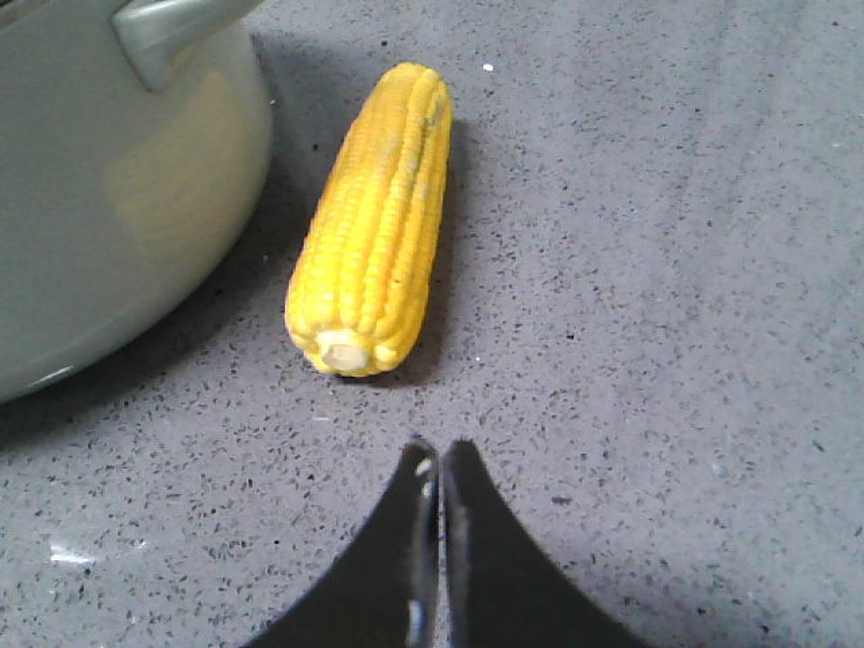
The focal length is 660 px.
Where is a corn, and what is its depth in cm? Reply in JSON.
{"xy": [358, 289], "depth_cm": 21.7}
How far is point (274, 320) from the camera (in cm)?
27.1
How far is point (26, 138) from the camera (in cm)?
18.2
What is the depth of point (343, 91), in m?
0.363
